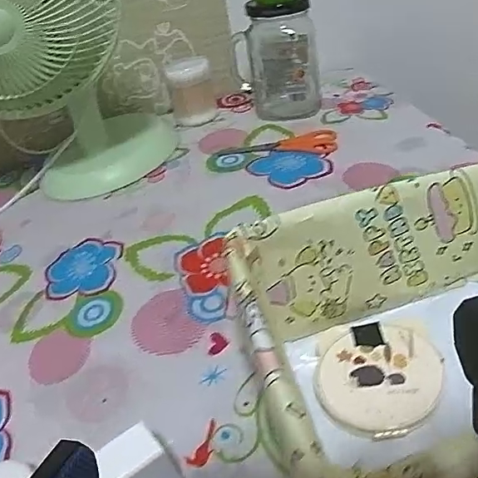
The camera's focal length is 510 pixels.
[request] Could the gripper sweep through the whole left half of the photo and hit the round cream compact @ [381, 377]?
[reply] no
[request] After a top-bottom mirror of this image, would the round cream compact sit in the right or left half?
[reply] right
